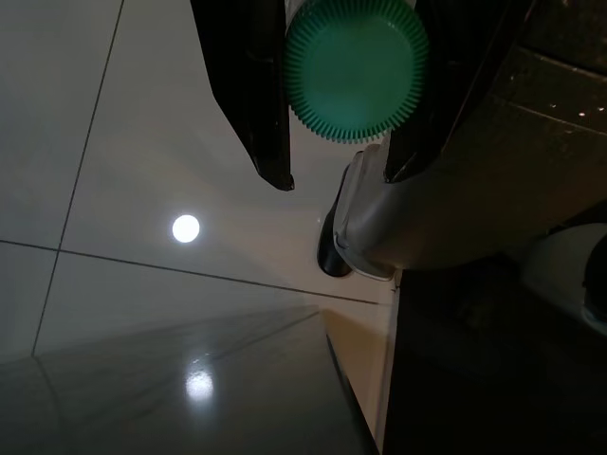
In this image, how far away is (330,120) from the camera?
0.08 meters

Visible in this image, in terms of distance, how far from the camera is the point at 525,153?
10.7 cm

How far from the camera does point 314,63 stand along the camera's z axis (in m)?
0.07

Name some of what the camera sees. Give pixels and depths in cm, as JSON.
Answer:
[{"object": "green-capped bottle", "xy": [357, 66], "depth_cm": 7.3}]

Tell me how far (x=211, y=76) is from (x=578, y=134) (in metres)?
0.09

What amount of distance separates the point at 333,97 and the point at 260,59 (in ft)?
0.05

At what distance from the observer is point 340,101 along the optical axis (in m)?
0.08

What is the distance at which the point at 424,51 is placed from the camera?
2.80 inches

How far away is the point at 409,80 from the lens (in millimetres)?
74

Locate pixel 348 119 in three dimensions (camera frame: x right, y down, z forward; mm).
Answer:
(9, -21, 80)

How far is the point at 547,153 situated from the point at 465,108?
47mm

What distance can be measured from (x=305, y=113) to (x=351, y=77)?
1.1 centimetres

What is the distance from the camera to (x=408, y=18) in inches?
2.68

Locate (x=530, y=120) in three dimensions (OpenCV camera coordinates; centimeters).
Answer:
(5.8, -2.6, 9.8)

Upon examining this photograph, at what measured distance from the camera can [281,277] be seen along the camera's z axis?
576mm
